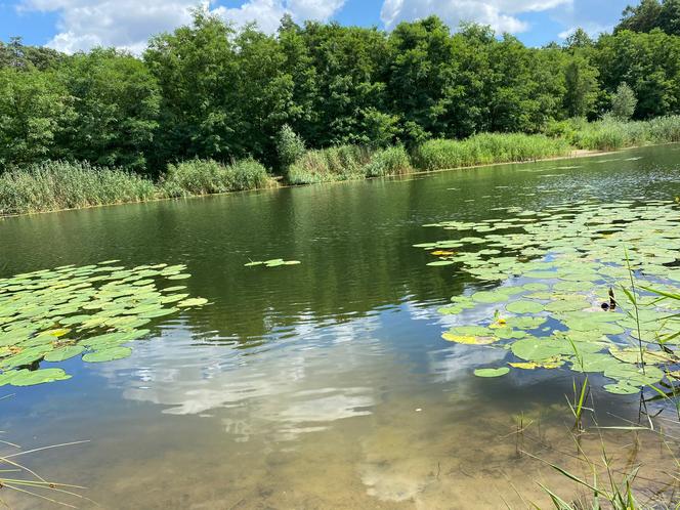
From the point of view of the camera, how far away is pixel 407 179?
943 inches

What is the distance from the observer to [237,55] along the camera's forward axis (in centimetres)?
3331

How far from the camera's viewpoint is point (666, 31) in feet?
189

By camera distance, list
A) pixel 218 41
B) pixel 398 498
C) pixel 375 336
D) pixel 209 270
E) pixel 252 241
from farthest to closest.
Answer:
pixel 218 41 > pixel 252 241 > pixel 209 270 > pixel 375 336 > pixel 398 498

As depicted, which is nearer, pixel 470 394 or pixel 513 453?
pixel 513 453

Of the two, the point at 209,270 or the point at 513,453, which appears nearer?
the point at 513,453

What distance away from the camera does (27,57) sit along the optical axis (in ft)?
205

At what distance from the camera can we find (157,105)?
29906 millimetres

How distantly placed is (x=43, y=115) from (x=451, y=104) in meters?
26.2

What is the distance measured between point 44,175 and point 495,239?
22368mm

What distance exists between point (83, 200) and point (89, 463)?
22.9m

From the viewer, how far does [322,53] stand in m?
33.8

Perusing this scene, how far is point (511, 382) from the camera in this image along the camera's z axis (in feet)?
10.3

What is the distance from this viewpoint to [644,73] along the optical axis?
4528 centimetres

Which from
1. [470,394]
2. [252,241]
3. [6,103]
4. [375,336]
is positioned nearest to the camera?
[470,394]

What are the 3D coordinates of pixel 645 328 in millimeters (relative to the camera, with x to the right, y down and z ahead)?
(2258, 541, 3533)

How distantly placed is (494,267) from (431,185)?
13.1 meters

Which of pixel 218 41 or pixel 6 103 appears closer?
pixel 6 103

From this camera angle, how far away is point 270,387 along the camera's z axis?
341cm

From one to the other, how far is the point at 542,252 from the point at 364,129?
2751cm

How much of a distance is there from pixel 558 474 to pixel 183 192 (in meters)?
25.1

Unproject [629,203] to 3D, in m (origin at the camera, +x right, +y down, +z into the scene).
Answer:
(5.71, -1.02, 9.45)

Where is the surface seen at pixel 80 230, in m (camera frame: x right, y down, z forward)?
(-7.31, -0.68, 13.46)
